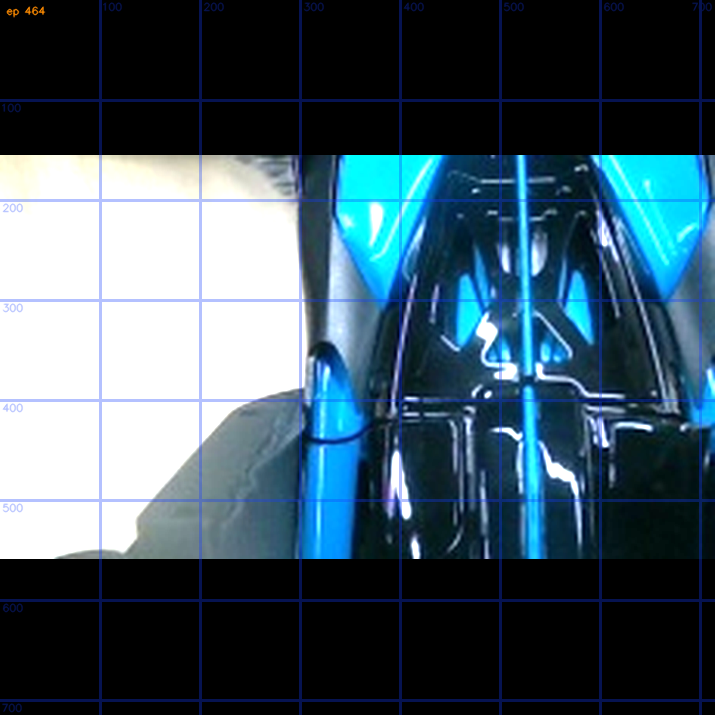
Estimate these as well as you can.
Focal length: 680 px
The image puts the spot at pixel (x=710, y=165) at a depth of 80mm.
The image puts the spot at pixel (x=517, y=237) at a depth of 82mm.
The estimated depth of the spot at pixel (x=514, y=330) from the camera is 79mm.
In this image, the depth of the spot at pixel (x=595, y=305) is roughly 78mm.
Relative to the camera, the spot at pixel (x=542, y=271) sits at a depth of 81mm.
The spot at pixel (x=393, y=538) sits 76mm from the camera.
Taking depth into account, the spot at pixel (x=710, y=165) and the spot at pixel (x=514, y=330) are 33mm apart.
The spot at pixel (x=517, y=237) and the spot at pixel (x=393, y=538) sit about 39mm from each other.
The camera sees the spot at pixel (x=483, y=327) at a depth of 80mm.
